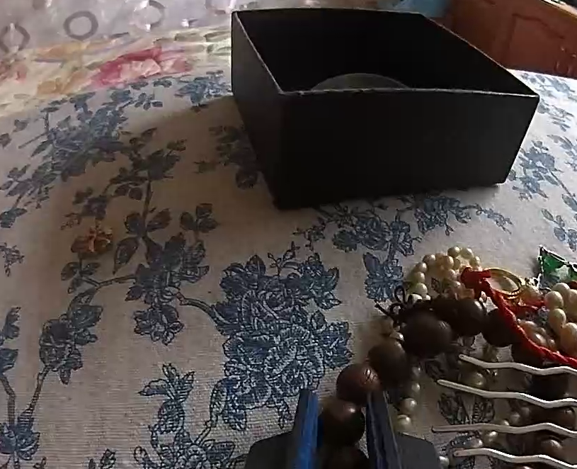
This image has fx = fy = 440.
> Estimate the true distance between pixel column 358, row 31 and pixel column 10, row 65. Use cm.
122.9 centimeters
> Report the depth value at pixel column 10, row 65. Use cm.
103.3 centimeters
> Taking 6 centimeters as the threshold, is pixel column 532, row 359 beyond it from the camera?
yes
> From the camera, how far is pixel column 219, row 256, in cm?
17.2 centimeters
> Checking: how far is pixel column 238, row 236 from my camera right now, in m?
0.181 meters
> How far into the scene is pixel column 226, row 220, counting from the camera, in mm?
188 millimeters
